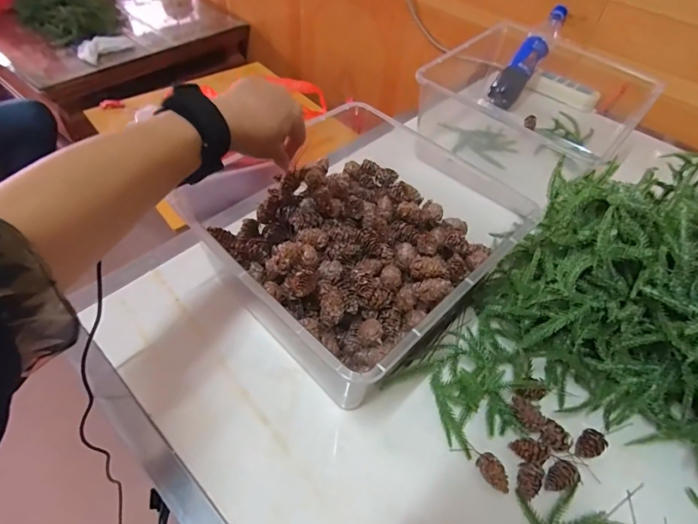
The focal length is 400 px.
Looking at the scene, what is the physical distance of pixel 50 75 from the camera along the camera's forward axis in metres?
1.25

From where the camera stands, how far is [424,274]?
41.4cm

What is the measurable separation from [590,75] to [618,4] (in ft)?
0.44

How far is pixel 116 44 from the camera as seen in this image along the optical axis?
134.8cm

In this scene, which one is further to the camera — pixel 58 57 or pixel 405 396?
pixel 58 57

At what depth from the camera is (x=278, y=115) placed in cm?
37.9

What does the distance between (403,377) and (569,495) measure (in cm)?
18.9

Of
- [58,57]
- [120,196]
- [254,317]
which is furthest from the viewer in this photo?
[58,57]

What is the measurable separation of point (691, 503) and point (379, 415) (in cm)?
30.9

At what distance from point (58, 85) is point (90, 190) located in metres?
1.38

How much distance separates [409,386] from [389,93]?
43.73 inches

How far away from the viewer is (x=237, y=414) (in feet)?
1.36

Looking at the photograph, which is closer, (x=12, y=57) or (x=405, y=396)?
(x=405, y=396)

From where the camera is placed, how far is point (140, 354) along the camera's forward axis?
456 millimetres

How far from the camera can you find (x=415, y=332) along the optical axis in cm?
32.7

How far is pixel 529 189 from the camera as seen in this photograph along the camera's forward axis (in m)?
0.67

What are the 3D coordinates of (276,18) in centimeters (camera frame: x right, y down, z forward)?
(-27.0, -90.2, 147.1)

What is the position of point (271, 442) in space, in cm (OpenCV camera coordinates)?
(-7.8, 18.2, 40.0)

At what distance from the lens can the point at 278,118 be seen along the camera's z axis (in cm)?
37.9

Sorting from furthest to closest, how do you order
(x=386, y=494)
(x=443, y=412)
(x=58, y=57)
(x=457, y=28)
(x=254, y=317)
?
(x=58, y=57)
(x=457, y=28)
(x=254, y=317)
(x=443, y=412)
(x=386, y=494)

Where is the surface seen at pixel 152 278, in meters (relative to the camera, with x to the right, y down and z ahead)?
(-0.257, 0.022, 0.520)

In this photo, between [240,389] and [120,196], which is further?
[240,389]

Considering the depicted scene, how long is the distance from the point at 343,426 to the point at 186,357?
197mm
